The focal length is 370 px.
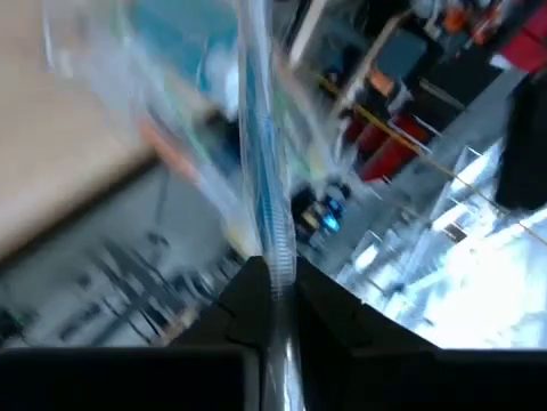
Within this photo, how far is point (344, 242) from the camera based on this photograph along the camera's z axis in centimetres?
564.0

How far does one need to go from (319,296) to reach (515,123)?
17.9 cm

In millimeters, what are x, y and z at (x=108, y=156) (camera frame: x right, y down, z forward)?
(-167, -49, 360)

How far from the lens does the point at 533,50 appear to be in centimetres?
166.6

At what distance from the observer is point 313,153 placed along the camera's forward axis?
29.1 cm

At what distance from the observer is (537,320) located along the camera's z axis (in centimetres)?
366.3

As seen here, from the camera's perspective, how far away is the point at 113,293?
2.726 m

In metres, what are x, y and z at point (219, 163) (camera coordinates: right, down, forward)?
(-0.037, -0.028, 0.247)

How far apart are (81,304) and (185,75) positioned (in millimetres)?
3091

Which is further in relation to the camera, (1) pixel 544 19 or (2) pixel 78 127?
(1) pixel 544 19

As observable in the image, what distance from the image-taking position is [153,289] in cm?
267.1

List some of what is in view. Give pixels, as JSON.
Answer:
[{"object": "clear-wrapped toothbrush", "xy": [272, 257]}]

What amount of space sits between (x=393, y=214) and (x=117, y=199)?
5207mm

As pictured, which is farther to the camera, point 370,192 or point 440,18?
point 370,192

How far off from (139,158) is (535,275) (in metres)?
4.408

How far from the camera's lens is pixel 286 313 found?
91 millimetres

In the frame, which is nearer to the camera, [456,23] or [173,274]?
[456,23]

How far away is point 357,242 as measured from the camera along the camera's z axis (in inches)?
217.98
